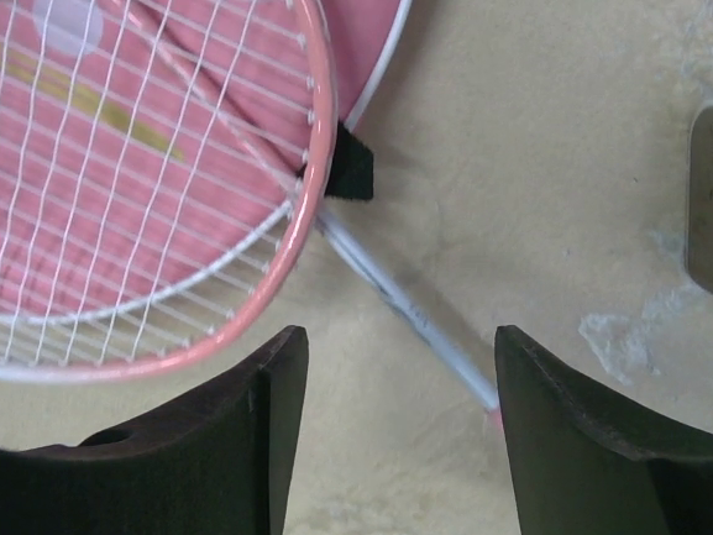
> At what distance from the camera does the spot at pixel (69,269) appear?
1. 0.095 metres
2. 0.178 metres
2.
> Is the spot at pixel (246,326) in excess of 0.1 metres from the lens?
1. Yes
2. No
1.
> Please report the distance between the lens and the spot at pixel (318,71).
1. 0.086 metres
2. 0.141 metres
2.
